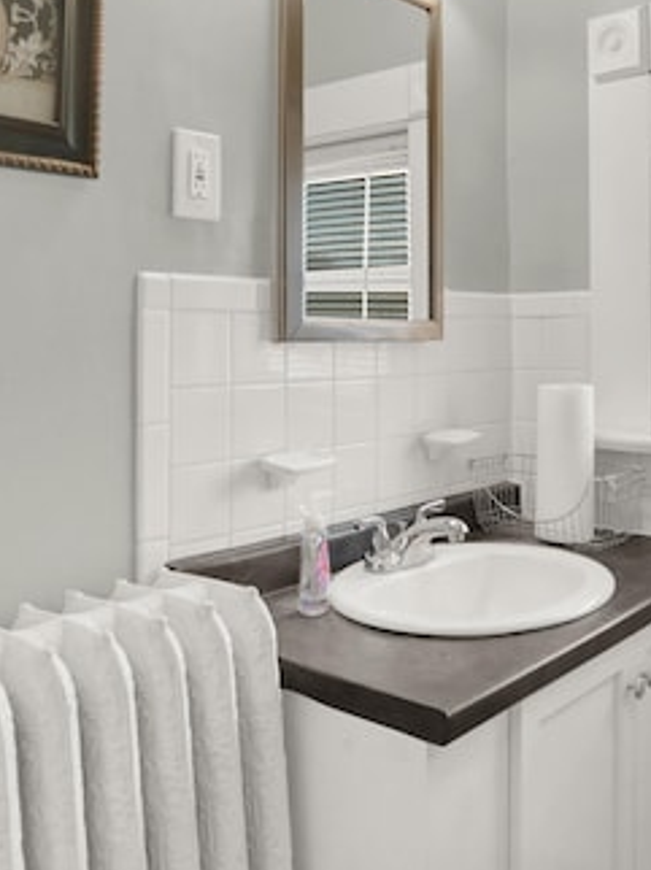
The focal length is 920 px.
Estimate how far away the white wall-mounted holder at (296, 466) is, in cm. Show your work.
Edges: (260, 473), (333, 456)
Real span ≈ 13.0 cm
Apparent span = √((333 − 260)² + (473 − 456)²) = 75 px
Distance from the camera = focal length × real span / apparent span = 920 × 13.0 / 75 = 159.5 cm
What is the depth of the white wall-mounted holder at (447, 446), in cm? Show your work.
Edges: (420, 441), (482, 437)
Real span ≈ 13.2 cm
Apparent span = √((482 − 420)² + (441 − 437)²) = 62 px
Distance from the camera = focal length × real span / apparent span = 920 × 13.2 / 62 = 195.9 cm
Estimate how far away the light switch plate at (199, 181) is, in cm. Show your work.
Edges: (196, 130), (196, 220)
Real span ≈ 14.8 cm
Apparent span = 220 − 130 = 90 px
Distance from the camera = focal length × real span / apparent span = 920 × 14.8 / 90 = 151.3 cm
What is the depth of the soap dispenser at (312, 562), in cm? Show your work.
Edges: (316, 508), (313, 617)
Real span ≈ 17.7 cm
Apparent span = √((316 − 313)² + (617 − 508)²) = 109 px
Distance from the camera = focal length × real span / apparent span = 920 × 17.7 / 109 = 149.4 cm
